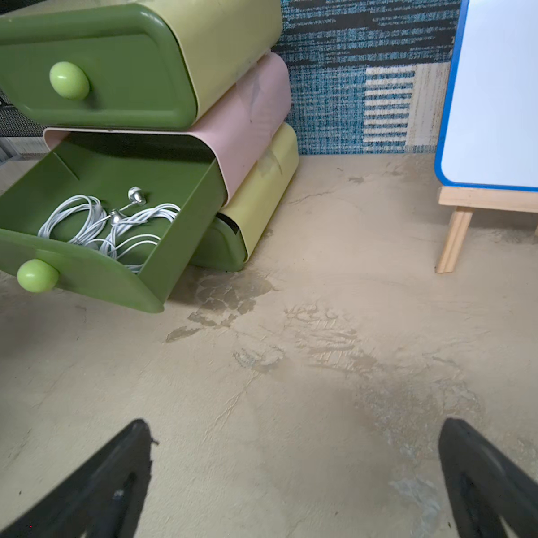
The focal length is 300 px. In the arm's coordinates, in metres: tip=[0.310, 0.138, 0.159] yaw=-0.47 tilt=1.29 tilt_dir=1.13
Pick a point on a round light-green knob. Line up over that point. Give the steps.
Round light-green knob: pixel (70, 81)
Where the gripper would land: (324, 529)
Error right in the picture ≈ -0.168 m
Error up in the picture ≈ 0.221 m
Picture right, in the arm's axes = (cos(yaw), sin(yaw)) = (cos(-0.47), sin(-0.47)) = (0.892, -0.453)
Picture up, in the arm's axes = (-sin(yaw), cos(yaw)) = (0.453, 0.892)
Move = error right × picture right + error up × picture up = -0.168 × (0.892, -0.453) + 0.221 × (0.453, 0.892) = (-0.050, 0.273) m
Goal = tip + move = (0.310, 0.138) + (-0.050, 0.273) = (0.260, 0.411) m
Distance to move = √((-0.050)² + 0.273²) = 0.278 m
Already lined up (within 0.02 m)? 0.278 ≥ 0.02, so no
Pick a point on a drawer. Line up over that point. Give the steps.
Drawer: pixel (118, 64)
Where the gripper would land: (324, 529)
Error right in the picture ≈ -0.126 m
Error up in the picture ≈ 0.221 m
Picture right, in the arm's axes = (cos(yaw), sin(yaw)) = (cos(-0.47), sin(-0.47)) = (0.892, -0.453)
Picture up, in the arm's axes = (-sin(yaw), cos(yaw)) = (0.453, 0.892)
Move = error right × picture right + error up × picture up = -0.126 × (0.892, -0.453) + 0.221 × (0.453, 0.892) = (-0.012, 0.254) m
Goal = tip + move = (0.310, 0.138) + (-0.012, 0.254) = (0.298, 0.392) m
Distance to move = √((-0.012)² + 0.254²) = 0.254 m
Already lined up (within 0.02 m)? 0.254 ≥ 0.02, so no
